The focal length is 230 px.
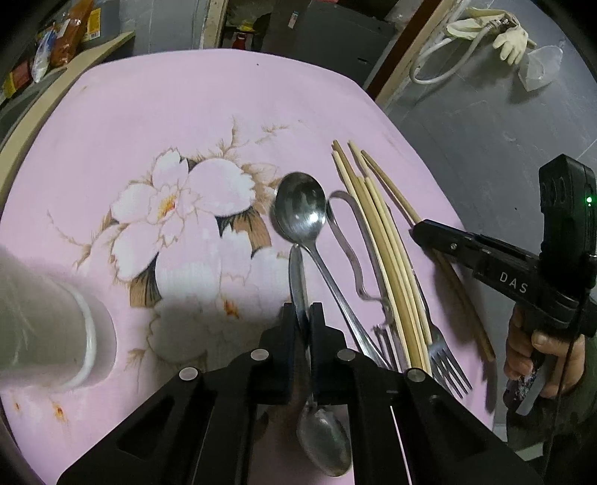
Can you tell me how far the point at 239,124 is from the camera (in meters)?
0.169

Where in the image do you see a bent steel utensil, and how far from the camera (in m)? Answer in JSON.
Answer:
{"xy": [349, 243], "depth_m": 0.156}

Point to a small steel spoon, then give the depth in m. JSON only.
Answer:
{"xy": [298, 276], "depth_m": 0.134}

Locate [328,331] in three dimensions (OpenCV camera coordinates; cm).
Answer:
(1.2, 3.4, 9.5)

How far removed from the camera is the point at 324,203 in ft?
0.484

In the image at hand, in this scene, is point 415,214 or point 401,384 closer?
point 401,384

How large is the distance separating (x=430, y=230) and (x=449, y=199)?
741 mm

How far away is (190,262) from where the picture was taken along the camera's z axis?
0.115m

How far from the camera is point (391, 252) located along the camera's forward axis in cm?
15.7

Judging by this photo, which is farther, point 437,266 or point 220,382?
point 437,266

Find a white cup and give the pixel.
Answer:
(48, 309)

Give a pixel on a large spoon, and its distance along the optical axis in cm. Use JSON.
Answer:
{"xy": [300, 213], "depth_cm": 13.8}

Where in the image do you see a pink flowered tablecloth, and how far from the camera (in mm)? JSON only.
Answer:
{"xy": [186, 112], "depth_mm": 158}

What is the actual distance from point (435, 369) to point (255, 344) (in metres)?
0.136

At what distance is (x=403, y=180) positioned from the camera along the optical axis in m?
0.208

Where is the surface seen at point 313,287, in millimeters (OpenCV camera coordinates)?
(8, 21, 137)

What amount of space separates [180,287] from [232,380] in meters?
0.064

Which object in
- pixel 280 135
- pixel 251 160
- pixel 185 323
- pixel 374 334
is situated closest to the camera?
pixel 185 323

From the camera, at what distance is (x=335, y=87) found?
26.4 cm

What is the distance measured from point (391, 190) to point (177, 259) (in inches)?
7.12

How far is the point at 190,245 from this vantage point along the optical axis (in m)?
0.118

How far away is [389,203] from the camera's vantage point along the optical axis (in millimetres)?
185
